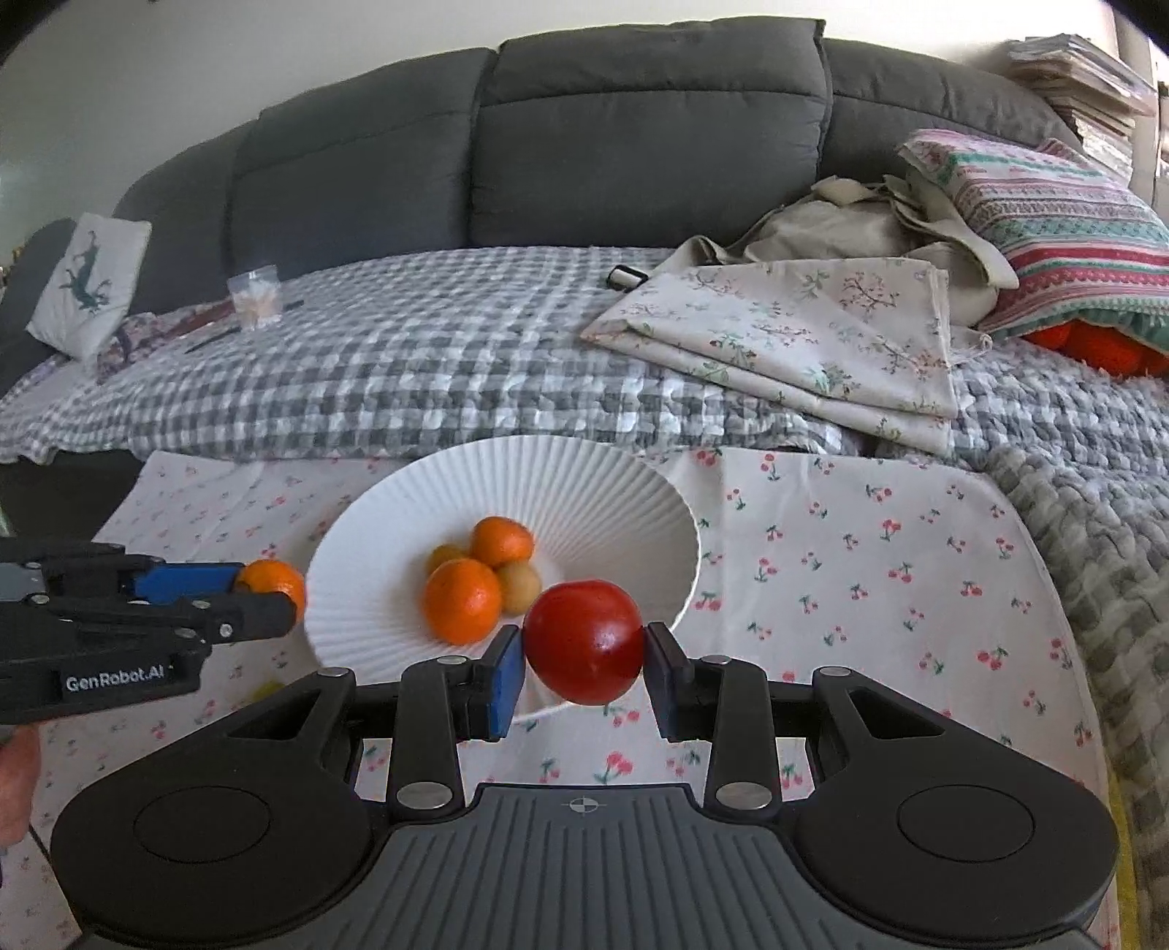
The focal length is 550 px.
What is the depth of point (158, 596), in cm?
16.9
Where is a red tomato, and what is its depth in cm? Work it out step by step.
Pixel: (582, 628)
Endpoints: (579, 582), (586, 704)
Apparent size = sqrt((586 - 579)^2 + (704 - 582)^2) = 122 px
Physical size: about 3.1 cm
Distance = focal length * physical size / apparent size = 550 * 3.1 / 122 = 14.0 cm
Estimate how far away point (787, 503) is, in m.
0.33
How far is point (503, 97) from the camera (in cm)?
74.7
